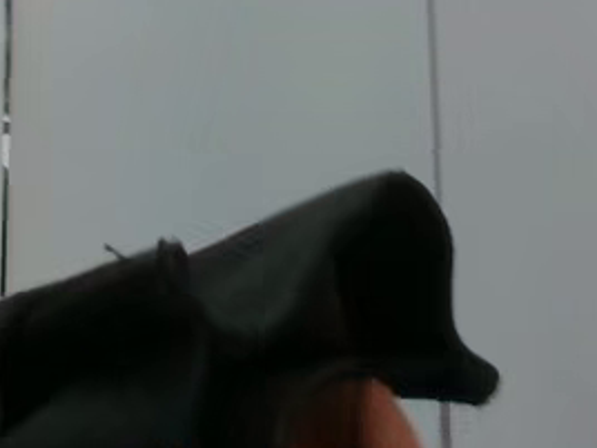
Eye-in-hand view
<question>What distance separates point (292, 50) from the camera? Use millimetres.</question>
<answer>766 millimetres</answer>
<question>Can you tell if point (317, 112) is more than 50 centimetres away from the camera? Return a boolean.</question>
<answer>true</answer>
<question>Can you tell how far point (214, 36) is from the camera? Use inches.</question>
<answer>32.1 inches</answer>
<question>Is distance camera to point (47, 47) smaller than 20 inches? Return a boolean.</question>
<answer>false</answer>
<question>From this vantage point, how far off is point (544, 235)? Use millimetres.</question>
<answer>638 millimetres</answer>
